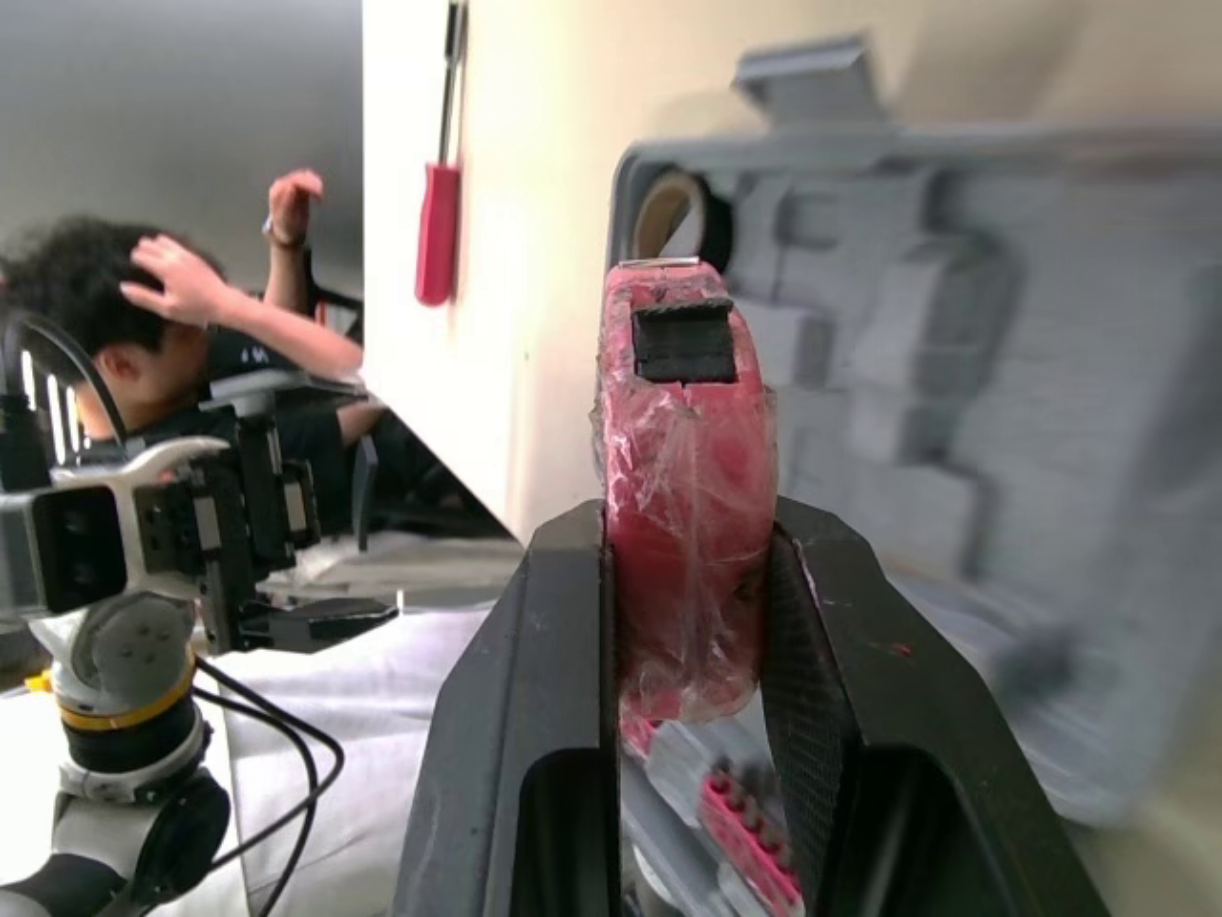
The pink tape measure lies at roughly 3.1 inches from the camera.
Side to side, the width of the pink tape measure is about 0.7 inches.
